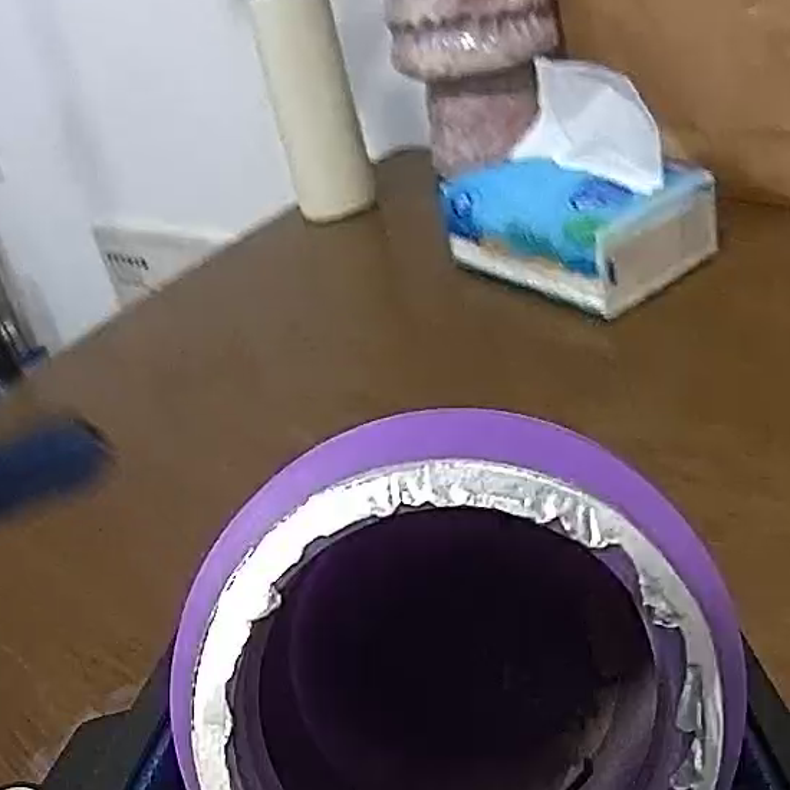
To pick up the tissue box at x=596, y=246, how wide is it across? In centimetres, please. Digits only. 7.3
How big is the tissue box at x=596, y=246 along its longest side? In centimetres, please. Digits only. 16.0
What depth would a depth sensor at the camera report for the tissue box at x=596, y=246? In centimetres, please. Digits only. 44.2
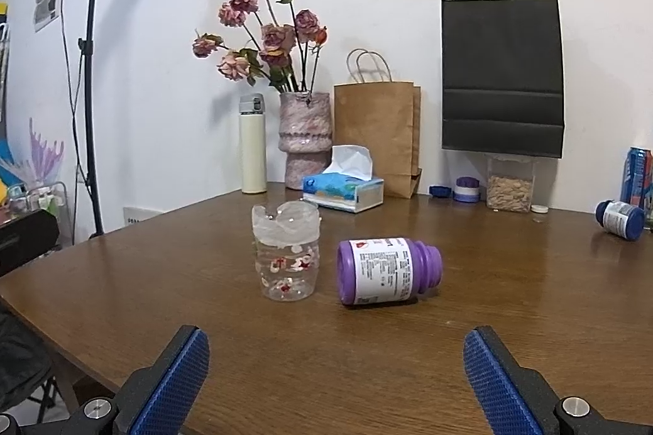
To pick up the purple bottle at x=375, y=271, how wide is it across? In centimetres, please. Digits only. 6.2
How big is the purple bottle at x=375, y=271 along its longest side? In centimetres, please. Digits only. 10.5
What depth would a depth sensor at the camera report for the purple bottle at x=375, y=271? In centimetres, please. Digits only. 35.2
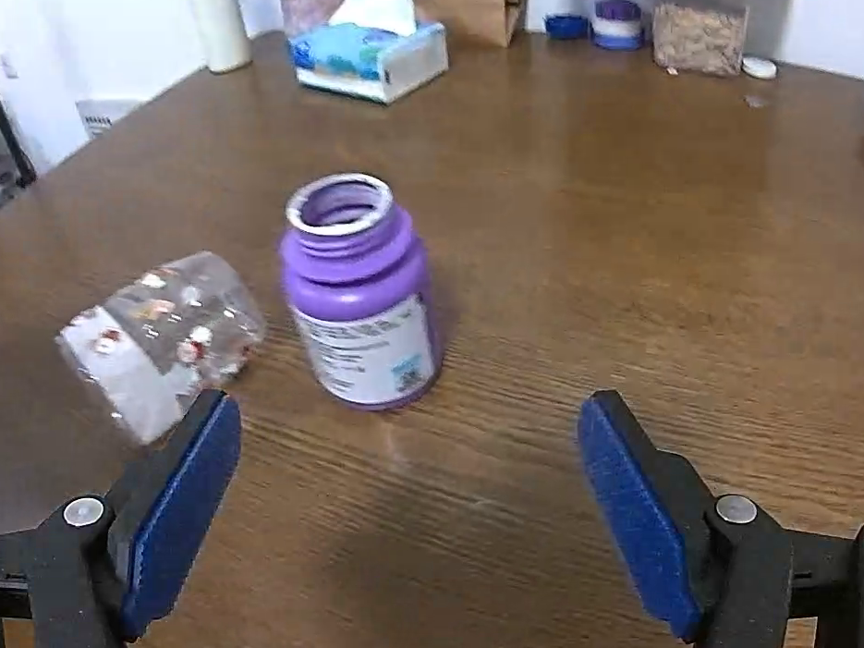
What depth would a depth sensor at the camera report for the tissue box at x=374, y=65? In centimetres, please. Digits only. 51.1
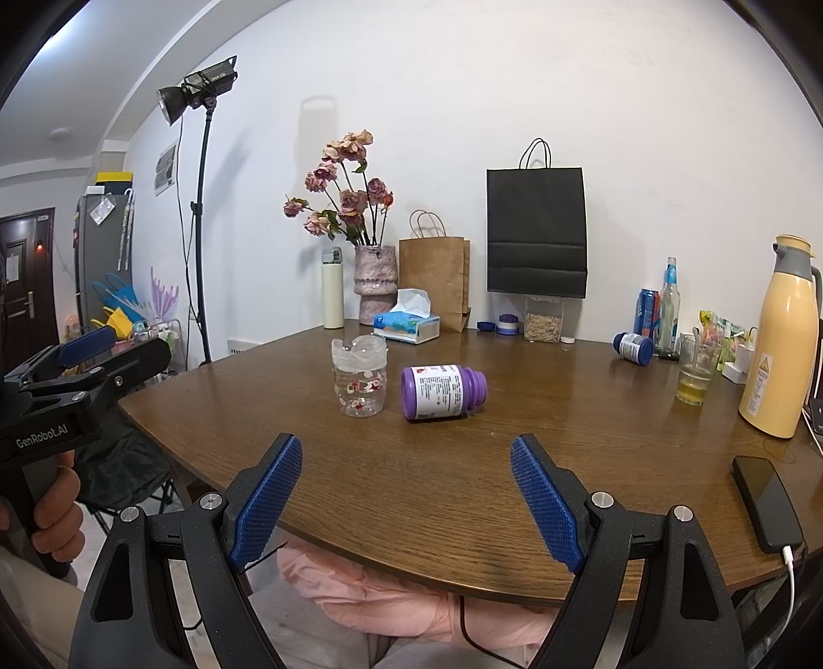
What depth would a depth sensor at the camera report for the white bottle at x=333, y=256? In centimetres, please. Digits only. 84.2
